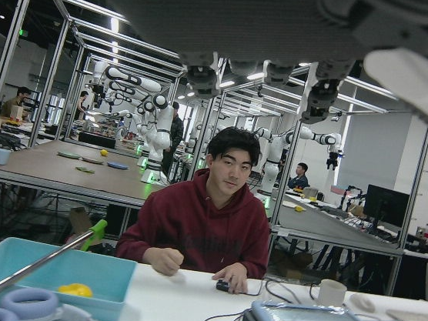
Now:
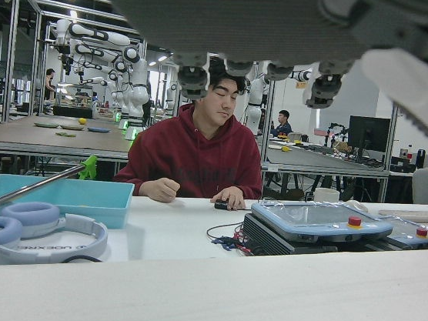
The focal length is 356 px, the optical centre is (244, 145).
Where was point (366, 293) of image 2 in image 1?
out of view
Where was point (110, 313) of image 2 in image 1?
out of view
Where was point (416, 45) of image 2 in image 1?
on the gripper
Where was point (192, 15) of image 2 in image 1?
on the gripper
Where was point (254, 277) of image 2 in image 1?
out of view
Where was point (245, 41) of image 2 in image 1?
on the gripper
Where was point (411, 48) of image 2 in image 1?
on the gripper
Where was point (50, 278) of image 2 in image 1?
out of view
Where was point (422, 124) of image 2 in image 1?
on the gripper
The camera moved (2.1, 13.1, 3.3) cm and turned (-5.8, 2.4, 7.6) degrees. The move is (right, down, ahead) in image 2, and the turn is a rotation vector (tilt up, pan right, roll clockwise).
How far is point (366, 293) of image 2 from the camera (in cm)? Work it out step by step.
In image 1: out of view, so can't triangulate
Depth ≈ 51.8 cm
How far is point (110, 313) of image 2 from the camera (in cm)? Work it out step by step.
In image 1: out of view, so can't triangulate
Depth ≈ 38.9 cm
